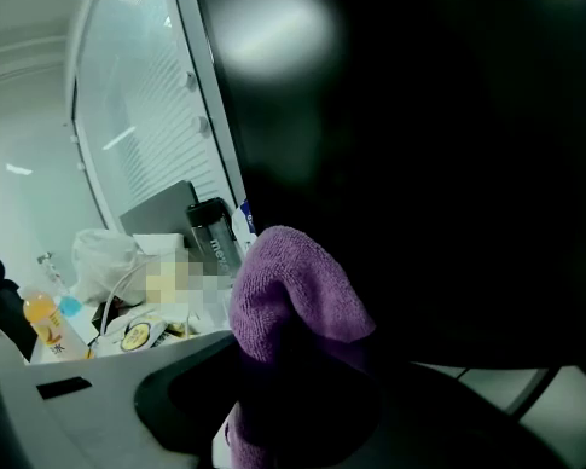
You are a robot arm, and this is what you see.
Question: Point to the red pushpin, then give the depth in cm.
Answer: I don't see the red pushpin anywhere in the frame.

Question: Can you see a purple cloth?
Answer: Yes.

